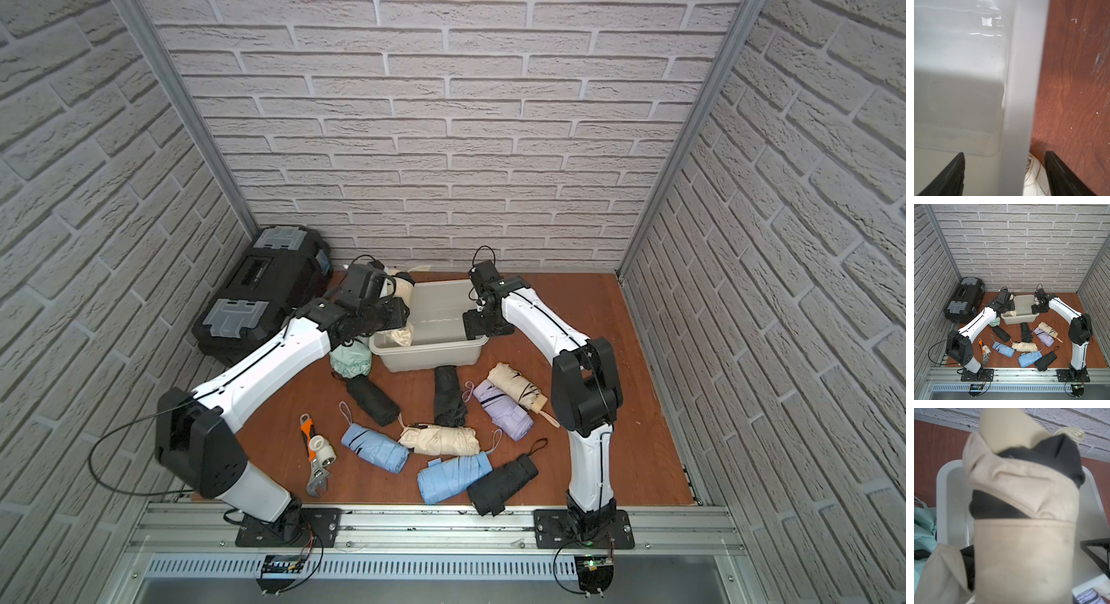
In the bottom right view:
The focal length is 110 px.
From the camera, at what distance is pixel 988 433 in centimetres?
6.6

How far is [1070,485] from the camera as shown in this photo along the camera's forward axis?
0.192 feet

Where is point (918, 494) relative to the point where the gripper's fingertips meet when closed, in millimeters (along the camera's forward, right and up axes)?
(201, -232, 79)

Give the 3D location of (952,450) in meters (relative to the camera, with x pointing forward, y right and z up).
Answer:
(0.343, -0.166, 0.147)

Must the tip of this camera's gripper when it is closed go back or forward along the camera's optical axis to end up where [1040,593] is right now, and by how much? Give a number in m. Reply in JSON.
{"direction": "back", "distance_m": 0.035}

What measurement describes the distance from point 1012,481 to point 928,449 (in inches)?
14.82

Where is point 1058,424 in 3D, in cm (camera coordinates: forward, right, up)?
(37.6, 16.4, 27.0)

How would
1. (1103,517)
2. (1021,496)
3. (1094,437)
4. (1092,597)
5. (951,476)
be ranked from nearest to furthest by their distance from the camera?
(1021,496)
(951,476)
(1103,517)
(1092,597)
(1094,437)

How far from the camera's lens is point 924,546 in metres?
0.22

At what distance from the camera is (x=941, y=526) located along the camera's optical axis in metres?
0.15

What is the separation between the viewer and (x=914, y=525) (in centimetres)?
19.9

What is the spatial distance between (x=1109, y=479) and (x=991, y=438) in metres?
0.60

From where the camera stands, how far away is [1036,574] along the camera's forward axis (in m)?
0.06

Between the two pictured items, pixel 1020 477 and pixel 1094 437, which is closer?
pixel 1020 477

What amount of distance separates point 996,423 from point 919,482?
0.32 meters

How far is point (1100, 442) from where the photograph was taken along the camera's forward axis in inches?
17.38

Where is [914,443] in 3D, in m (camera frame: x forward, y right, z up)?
(0.328, -0.250, 0.154)

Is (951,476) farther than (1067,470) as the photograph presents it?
Yes

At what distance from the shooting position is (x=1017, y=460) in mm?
57

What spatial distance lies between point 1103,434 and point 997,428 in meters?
0.56

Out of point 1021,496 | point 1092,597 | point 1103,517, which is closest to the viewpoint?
point 1021,496

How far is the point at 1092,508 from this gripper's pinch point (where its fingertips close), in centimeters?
21.1

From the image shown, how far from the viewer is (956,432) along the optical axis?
0.36 metres

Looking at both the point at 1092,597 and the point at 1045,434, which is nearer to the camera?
the point at 1045,434

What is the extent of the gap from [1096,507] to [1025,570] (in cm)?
23.3

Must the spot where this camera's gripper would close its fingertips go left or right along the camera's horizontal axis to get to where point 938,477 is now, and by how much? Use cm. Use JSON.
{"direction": "left", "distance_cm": 11.1}
